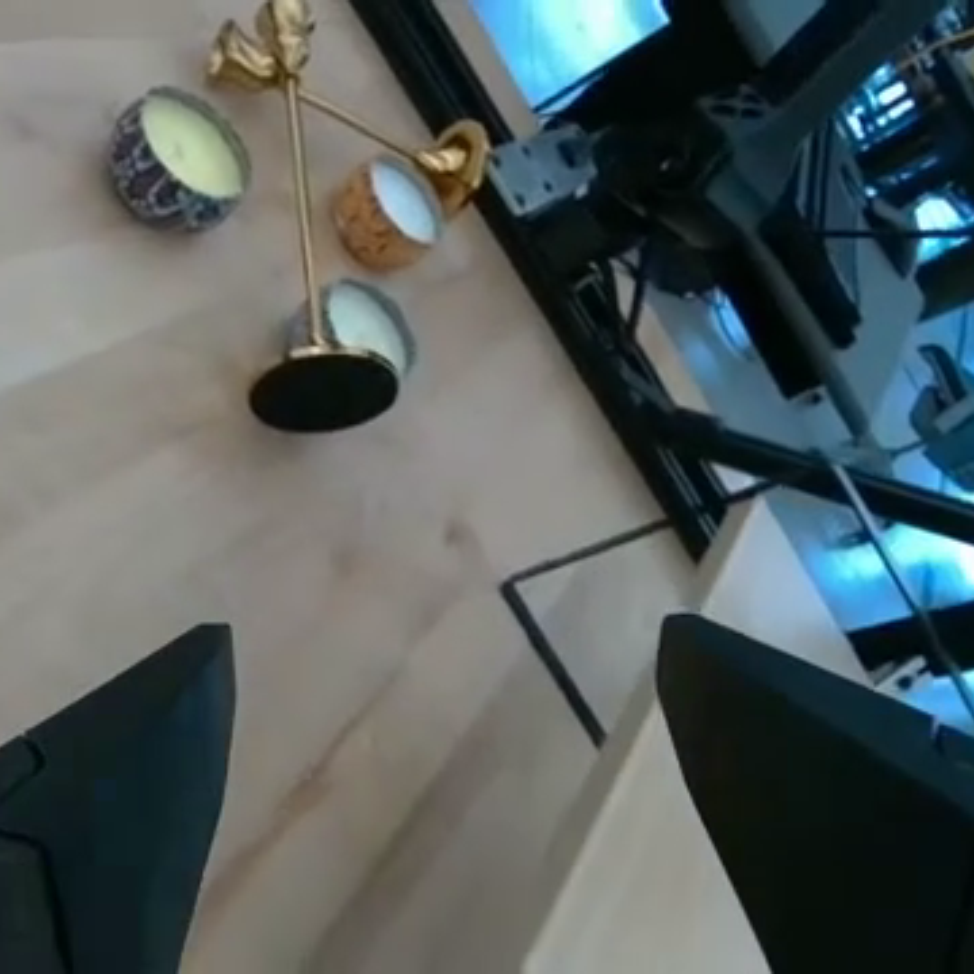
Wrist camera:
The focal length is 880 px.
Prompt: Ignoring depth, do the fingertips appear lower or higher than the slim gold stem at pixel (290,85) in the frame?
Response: lower

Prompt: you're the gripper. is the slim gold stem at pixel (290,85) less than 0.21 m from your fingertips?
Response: no

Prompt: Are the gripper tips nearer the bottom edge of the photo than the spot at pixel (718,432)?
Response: yes

